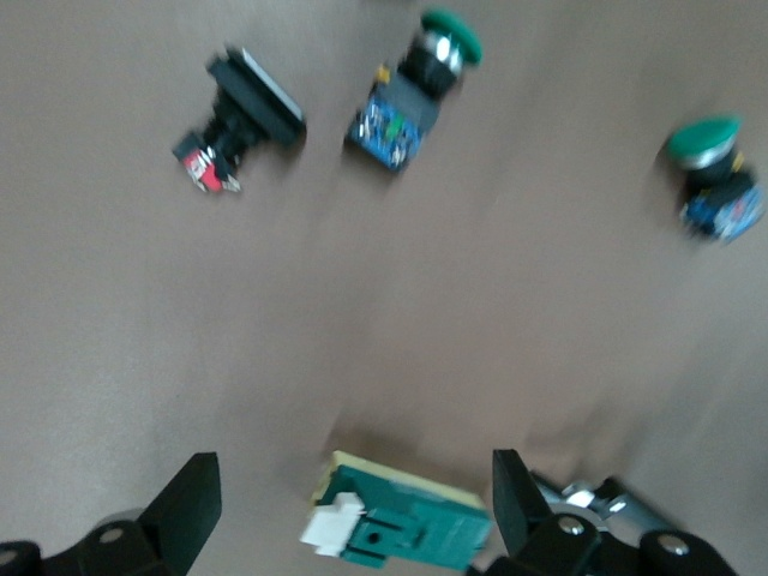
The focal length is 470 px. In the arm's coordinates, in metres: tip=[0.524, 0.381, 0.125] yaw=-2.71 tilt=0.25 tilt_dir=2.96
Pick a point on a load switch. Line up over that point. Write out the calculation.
Load switch: at (402, 528)
Spot straight below the gripper: (323, 334)
Error right in the picture ≈ 0.039 m
Error up in the picture ≈ -0.115 m
Picture right, in the arm's axes = (cos(yaw), sin(yaw)) = (cos(-2.71), sin(-2.71)) = (-0.908, -0.418)
Picture up, in the arm's axes = (-sin(yaw), cos(yaw)) = (0.418, -0.908)
Move = error right × picture right + error up × picture up = 0.039 × (-0.908, -0.418) + (-0.115) × (0.418, -0.908) = (-0.083, 0.088) m
New position = tip + move = (0.524, 0.381) + (-0.083, 0.088) = (0.441, 0.469) m
Distance to move = √((-0.083)² + 0.088²) = 0.121 m
Lined up already (within 0.02 m)? 0.121 ≥ 0.02, so no
